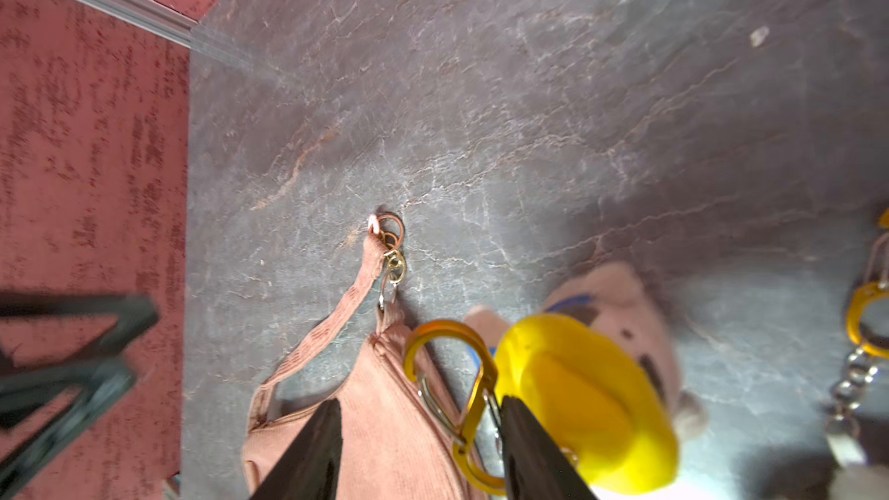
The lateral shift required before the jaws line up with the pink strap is 8cm left.
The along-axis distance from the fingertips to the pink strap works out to 17cm.
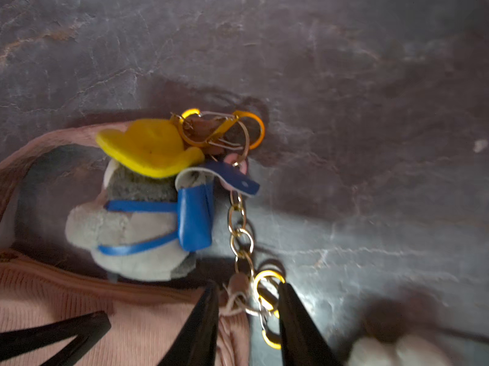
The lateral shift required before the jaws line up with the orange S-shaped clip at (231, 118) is 1cm left.
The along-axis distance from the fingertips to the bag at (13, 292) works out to 4cm.
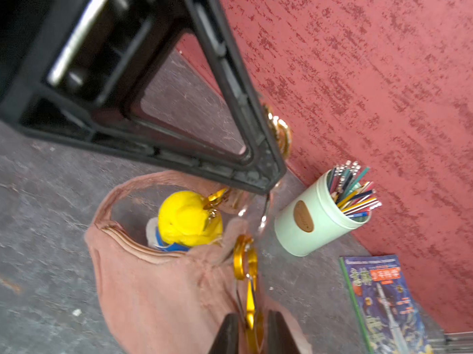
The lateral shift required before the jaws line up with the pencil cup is 11cm right.
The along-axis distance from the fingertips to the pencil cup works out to 28cm.
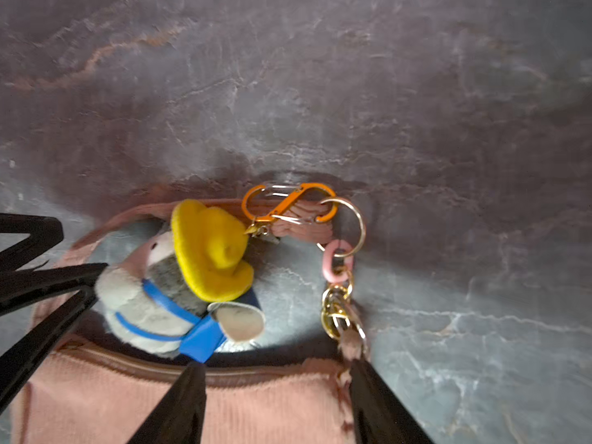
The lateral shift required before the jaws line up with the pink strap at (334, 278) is 3cm right.
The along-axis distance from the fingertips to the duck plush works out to 4cm.
